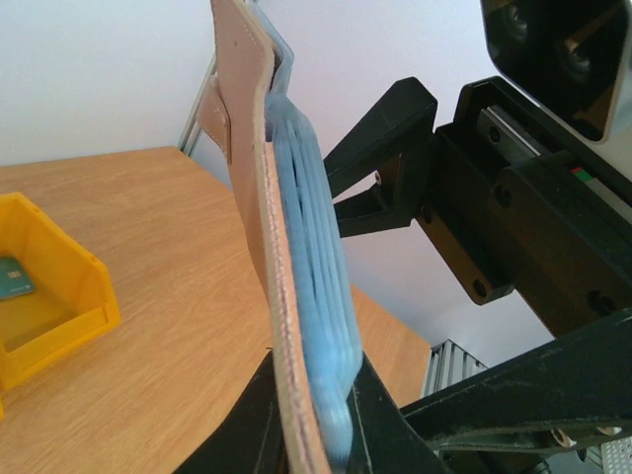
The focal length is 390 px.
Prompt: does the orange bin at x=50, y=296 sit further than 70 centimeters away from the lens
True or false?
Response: false

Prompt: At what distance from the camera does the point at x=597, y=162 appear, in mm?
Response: about 106 millimeters

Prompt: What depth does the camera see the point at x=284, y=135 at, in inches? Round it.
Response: about 4 inches

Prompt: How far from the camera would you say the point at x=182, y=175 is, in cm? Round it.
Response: about 79 centimeters

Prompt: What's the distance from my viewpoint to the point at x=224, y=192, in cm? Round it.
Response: about 82 centimeters

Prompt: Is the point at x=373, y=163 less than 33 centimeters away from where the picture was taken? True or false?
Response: true

